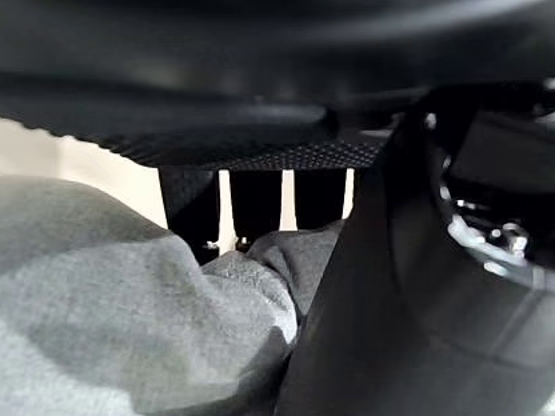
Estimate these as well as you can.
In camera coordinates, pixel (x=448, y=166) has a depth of 63 mm.
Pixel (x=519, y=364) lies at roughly 60 mm from the camera.
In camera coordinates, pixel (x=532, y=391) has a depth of 64 mm.
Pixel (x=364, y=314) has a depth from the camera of 71 mm.
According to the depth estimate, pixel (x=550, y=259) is 61 mm from the camera.
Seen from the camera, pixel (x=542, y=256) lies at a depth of 61 mm.
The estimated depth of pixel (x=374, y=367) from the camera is 71 mm.
